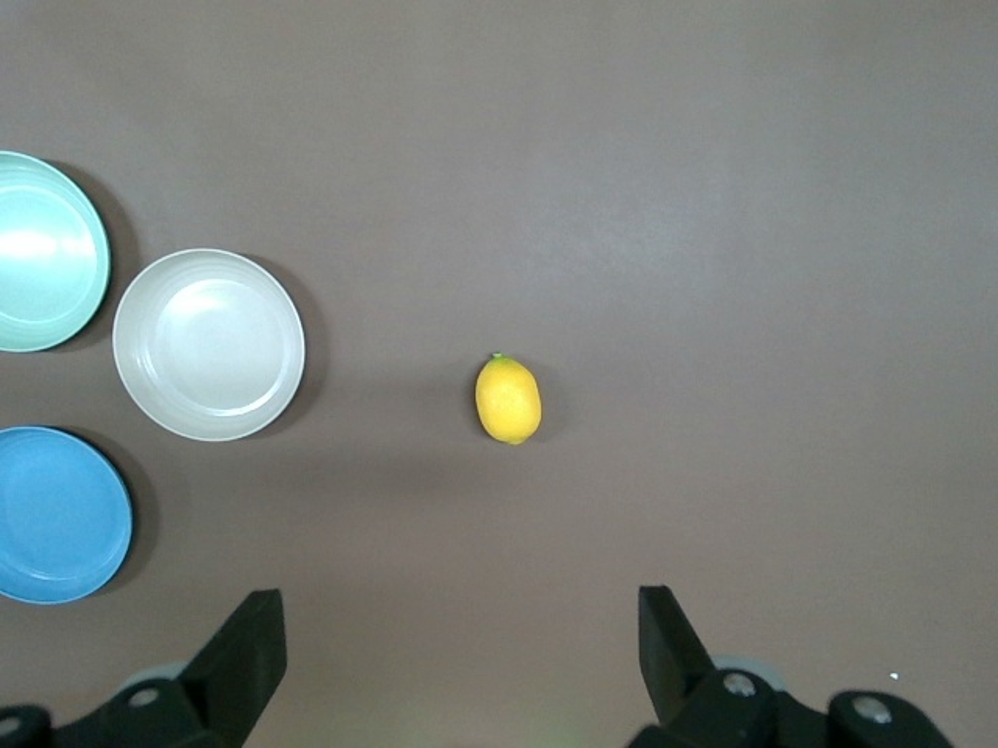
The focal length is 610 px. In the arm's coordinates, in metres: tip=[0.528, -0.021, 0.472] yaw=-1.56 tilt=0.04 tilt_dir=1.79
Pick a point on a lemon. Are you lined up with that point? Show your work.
Lemon: at (509, 398)
Where the gripper would land: (503, 384)
Offset right in the image ≈ 0.006 m
Offset up in the image ≈ -0.013 m
Image right, in the arm's axes = (cos(yaw), sin(yaw)) = (cos(-1.56), sin(-1.56)) = (0.011, -1.000)
Image up, in the arm's axes = (-sin(yaw), cos(yaw)) = (1.000, 0.011)
Move = offset right · image right + offset up · image up = 0.006 · (0.011, -1.000) + (-0.013) · (1.000, 0.011) = (-0.013, -0.006) m
Target = tip + move = (0.528, -0.021) + (-0.013, -0.006) = (0.515, -0.027) m
Length of the move = √((-0.013)² + (-0.006)²) = 0.014 m
Lined up (within 0.02 m)? 0.014 < 0.02, so yes
